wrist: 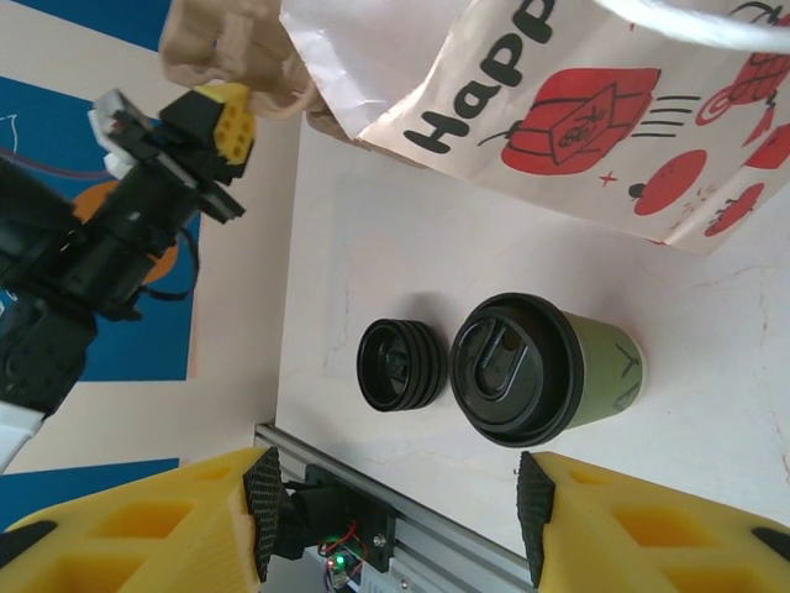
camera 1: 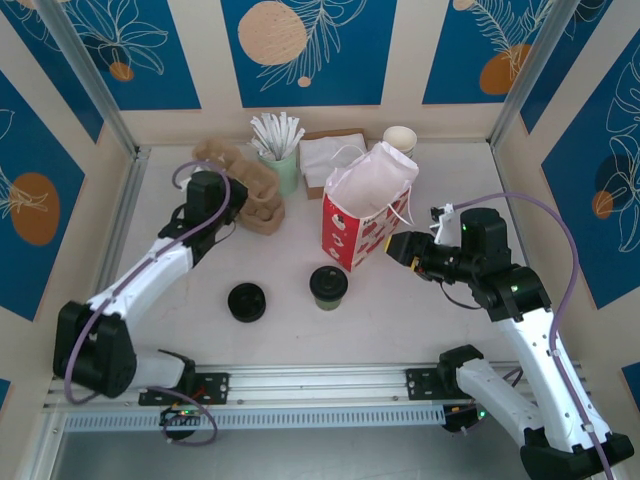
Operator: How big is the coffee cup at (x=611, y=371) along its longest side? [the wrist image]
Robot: Roughly 12.0 cm
